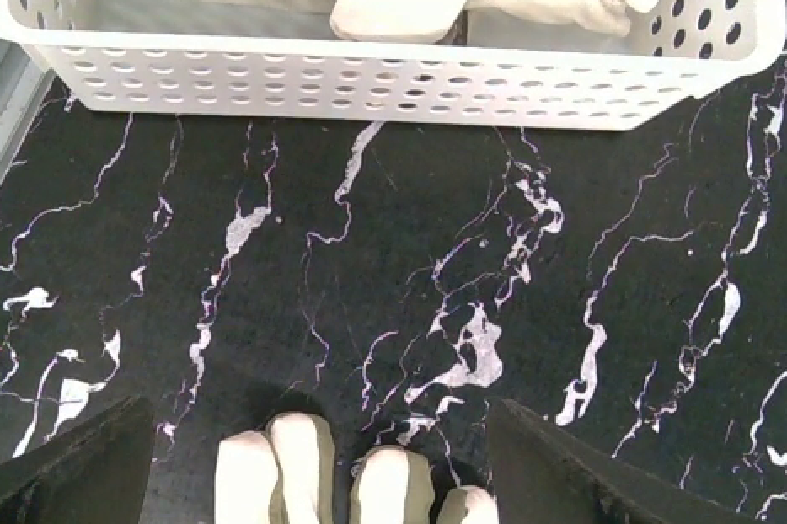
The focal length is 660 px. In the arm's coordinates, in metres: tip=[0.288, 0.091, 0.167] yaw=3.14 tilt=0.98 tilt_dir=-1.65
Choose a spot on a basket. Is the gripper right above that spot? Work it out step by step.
Basket: pixel (135, 48)
Where the gripper would land: (286, 407)
Offset right in the picture ≈ -0.058 m
Offset up in the picture ≈ 0.126 m
Picture right, in the arm's axes = (cos(yaw), sin(yaw)) = (cos(3.14), sin(3.14)) = (-1.000, 0.002)
Picture up, in the arm's axes = (-sin(yaw), cos(yaw)) = (-0.002, -1.000)
Move = offset right × picture right + offset up × picture up = -0.058 × (-1.000, 0.002) + 0.126 × (-0.002, -1.000) = (0.058, -0.126) m
Goal = tip + move = (0.288, 0.091) + (0.058, -0.126) = (0.346, -0.035) m
Distance to move = √(0.058² + (-0.126)²) = 0.139 m
Lined up (within 0.02 m)? 0.139 ≥ 0.02, so no
